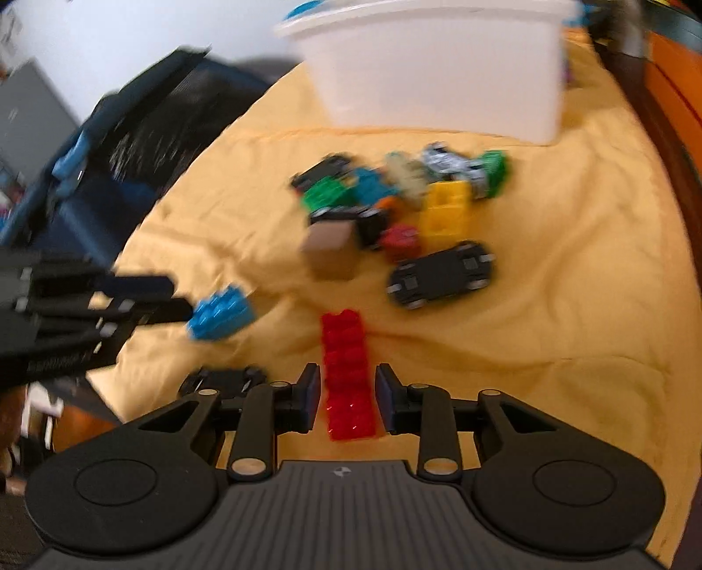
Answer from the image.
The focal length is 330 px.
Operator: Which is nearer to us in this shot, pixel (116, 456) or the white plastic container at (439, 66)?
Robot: pixel (116, 456)
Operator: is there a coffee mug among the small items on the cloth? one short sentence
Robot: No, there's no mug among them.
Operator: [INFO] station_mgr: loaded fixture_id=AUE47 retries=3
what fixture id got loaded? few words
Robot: AUE47
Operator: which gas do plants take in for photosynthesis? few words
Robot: Carbon dioxide
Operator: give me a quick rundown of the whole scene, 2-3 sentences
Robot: A black gripper reaches over a table covered in a wrinkled yellow-orange cloth, with a long red block lying between its fingers. Small colored blocks and black toy-car-like pieces are scattered and piled beyond it, in front of a white plastic bin. Part of another black mechanism comes in from the left, near a blue block.
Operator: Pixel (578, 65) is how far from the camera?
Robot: about 9.1 inches
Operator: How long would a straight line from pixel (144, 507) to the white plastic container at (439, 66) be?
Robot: about 11.0 inches
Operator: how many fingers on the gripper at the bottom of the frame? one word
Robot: Two
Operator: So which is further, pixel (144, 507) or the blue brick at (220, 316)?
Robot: the blue brick at (220, 316)
